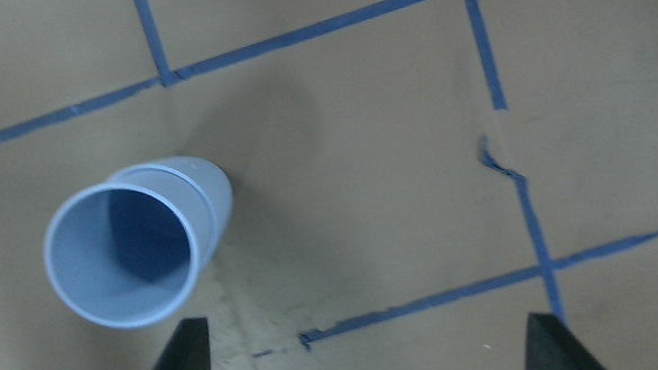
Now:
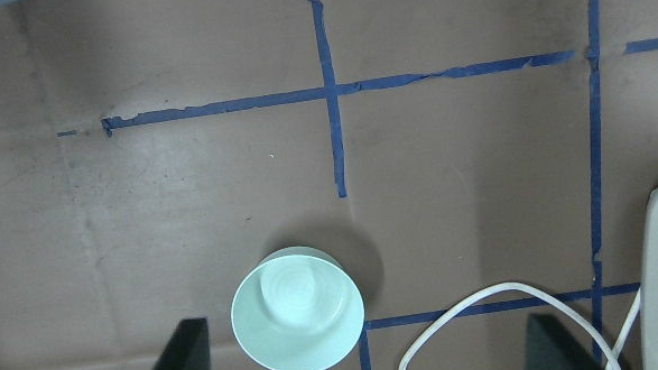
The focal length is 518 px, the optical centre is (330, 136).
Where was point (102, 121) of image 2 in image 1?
[299, 336]
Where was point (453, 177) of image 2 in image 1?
out of view
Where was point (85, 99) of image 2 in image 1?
[280, 315]
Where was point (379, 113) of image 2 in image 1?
[603, 284]
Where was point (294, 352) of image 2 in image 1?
out of view
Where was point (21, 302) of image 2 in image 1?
out of view
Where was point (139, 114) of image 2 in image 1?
[338, 323]
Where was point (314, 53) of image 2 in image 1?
[522, 231]
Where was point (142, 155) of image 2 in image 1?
[346, 365]
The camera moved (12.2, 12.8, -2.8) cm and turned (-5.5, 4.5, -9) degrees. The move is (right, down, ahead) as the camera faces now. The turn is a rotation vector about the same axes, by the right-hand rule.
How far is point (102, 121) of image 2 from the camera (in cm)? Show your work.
Same point in image 1: (299, 336)
Lens distortion: small
Without the rotation = (299, 336) rotated by (5.5, -4.5, 9) degrees = (233, 272)
Disparity in y = 272 − 121 = 151 px
Pixels from centre = 272 − 136 = 136 px
Depth = (focal length × move down − pixels from centre × move ahead) ÷ disparity = (518 × 12.8 − 136 × (-2.8)) ÷ 151 = (6630.4 − (-380.8)) ÷ 151 = 7011.2 ÷ 151 = 46.4 cm
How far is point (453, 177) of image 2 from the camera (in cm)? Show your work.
Same point in image 1: out of view, so can't triangulate
Estimated depth ≈ 48.0 cm
